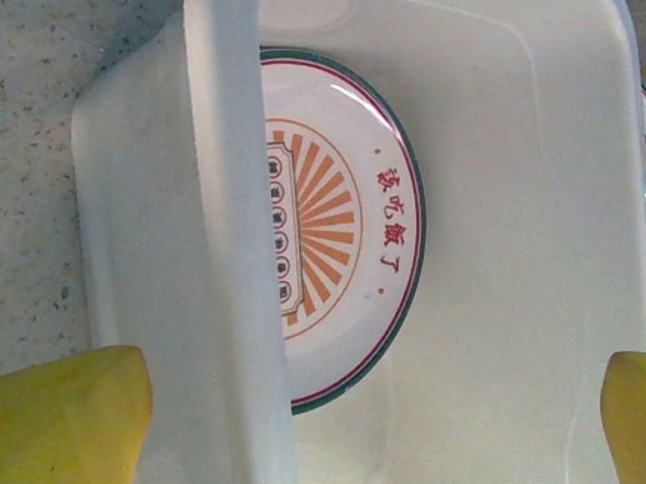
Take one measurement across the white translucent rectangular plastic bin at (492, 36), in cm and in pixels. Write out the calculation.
True size ≈ 26.1 cm
Edge pixels: (80, 199), (643, 199)
Size in pixels = 643 - 80 = 563 px
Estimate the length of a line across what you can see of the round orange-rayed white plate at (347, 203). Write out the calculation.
True size ≈ 17.2 cm
Edge pixels: (336, 63), (360, 377)
Size in pixels = √((360 - 336)² + (377 - 63)²) = 315 px
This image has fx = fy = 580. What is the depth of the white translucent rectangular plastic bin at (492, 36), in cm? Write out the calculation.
Depth = focal length · true size / size in pixels = 580 · 26.1 / 563 = 26.9 cm
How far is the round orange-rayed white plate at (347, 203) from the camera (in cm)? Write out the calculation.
Depth = focal length · true size / size in pixels = 580 · 17.2 / 315 = 31.7 cm
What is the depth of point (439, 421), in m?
0.37
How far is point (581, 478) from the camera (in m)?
0.31
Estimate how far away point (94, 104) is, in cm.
24.2
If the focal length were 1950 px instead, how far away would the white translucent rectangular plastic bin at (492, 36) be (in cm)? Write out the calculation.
Depth = focal length · true size / size in pixels = 1950 · 26.1 / 563 = 90.4 cm
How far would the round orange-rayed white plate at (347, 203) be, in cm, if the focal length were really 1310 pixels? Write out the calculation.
Depth = focal length · true size / size in pixels = 1310 · 17.2 / 315 = 71.5 cm
